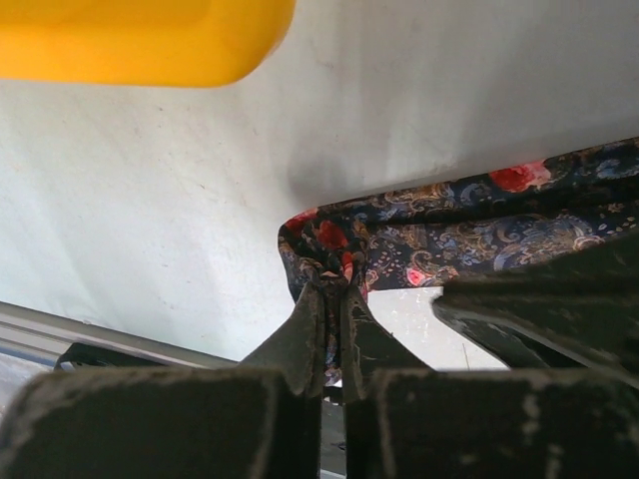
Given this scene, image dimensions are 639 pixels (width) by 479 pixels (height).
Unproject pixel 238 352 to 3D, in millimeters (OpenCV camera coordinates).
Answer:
(-53, 74, 283)

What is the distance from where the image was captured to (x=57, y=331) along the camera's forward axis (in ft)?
1.11

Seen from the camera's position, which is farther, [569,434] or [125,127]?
[125,127]

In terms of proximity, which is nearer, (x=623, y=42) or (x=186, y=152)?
(x=623, y=42)

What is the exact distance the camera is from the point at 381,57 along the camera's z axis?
5.21 inches

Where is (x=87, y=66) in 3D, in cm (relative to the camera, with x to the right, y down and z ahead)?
(-4.8, -3.6, 9.0)

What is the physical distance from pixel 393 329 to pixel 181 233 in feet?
0.39

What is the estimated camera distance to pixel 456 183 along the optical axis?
0.492 feet

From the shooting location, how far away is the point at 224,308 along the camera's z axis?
25.2cm

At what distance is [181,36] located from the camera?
80 millimetres

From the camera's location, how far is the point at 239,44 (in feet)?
0.25

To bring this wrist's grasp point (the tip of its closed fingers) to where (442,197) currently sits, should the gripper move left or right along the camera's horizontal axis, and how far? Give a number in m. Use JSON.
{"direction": "right", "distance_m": 0.039}

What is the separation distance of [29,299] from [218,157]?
0.756 ft

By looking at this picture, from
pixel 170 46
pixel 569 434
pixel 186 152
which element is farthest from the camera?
pixel 186 152

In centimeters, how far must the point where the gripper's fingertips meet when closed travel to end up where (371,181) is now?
4.5

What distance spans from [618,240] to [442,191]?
0.07 meters

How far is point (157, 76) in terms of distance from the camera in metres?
0.09

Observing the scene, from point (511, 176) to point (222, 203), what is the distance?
121 mm

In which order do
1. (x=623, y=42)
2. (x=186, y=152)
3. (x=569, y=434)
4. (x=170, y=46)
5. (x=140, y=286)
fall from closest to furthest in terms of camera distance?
(x=569, y=434)
(x=170, y=46)
(x=623, y=42)
(x=186, y=152)
(x=140, y=286)

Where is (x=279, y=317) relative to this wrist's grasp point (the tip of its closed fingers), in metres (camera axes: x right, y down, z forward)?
(-0.028, 0.026, 0.094)

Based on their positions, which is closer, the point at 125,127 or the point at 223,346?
the point at 125,127

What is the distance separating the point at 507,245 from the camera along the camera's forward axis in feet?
0.51

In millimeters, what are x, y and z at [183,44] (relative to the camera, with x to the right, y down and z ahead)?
(-25, -36, 81)

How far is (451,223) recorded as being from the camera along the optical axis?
0.522ft

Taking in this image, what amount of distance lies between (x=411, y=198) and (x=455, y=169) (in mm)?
19

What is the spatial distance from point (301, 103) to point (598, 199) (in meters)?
0.11

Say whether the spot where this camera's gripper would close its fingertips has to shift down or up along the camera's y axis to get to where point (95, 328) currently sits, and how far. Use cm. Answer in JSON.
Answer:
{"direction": "down", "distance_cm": 4.7}
